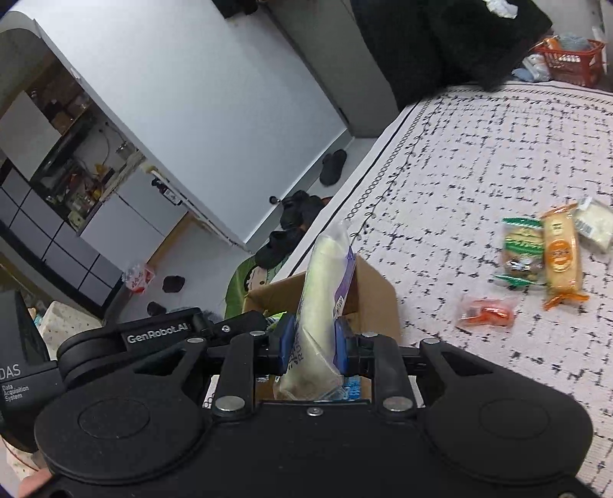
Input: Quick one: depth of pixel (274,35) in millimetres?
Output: approx. 1155mm
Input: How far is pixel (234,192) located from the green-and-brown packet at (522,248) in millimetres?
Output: approx. 1256mm
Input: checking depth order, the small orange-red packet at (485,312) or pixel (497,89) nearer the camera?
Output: the small orange-red packet at (485,312)
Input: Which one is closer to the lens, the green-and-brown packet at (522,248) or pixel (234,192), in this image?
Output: the green-and-brown packet at (522,248)
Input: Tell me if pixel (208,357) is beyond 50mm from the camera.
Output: yes
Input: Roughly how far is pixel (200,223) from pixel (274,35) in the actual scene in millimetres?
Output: approx. 1487mm
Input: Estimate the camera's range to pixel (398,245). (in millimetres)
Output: approx. 362mm
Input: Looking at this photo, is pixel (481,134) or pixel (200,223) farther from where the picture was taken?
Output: pixel (200,223)
